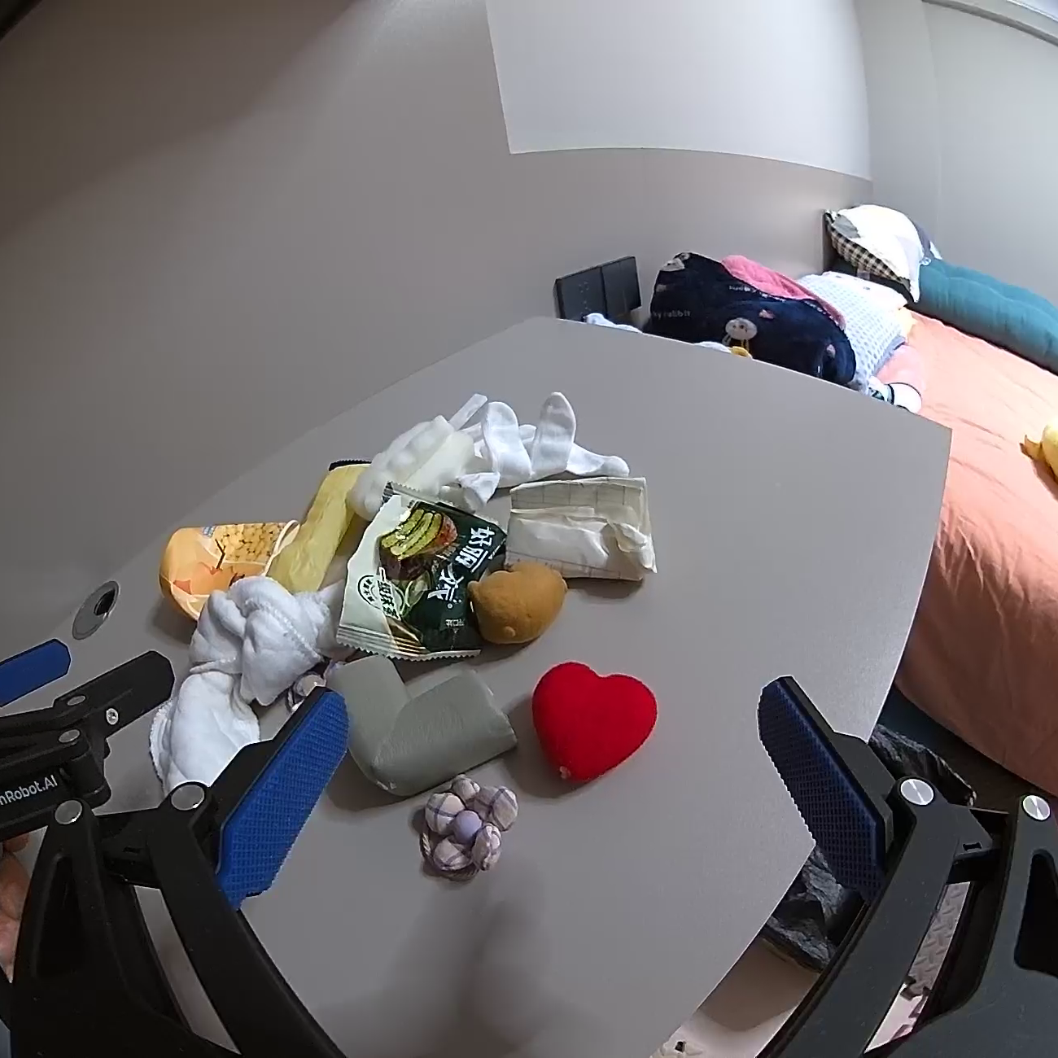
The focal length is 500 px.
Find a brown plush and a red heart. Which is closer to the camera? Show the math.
Brown plush: pixel (518, 604), depth ≈ 21.5 cm
Red heart: pixel (590, 721), depth ≈ 17.6 cm
Comparison: 17.6 < 21.5
Closer to the camera: red heart
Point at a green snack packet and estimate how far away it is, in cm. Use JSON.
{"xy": [413, 563], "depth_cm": 24.3}
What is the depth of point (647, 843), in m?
0.16
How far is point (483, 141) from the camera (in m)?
0.42
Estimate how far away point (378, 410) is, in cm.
44.6
